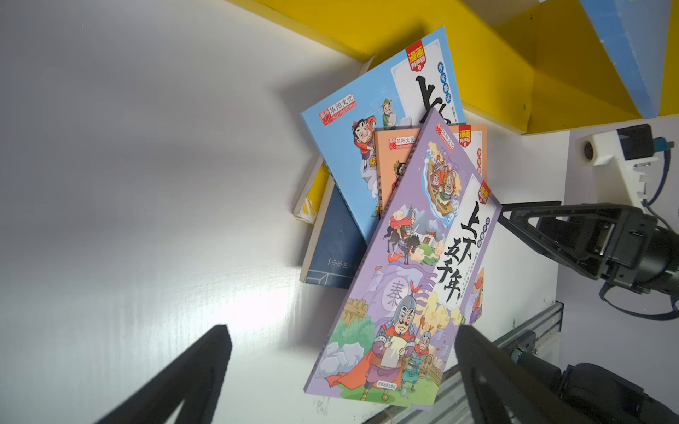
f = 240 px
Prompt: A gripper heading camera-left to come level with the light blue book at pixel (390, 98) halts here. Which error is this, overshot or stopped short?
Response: Overshot

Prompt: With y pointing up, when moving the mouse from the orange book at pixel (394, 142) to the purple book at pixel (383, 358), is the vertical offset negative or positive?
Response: Negative

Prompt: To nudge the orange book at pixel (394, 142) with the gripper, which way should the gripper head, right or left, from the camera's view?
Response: Right

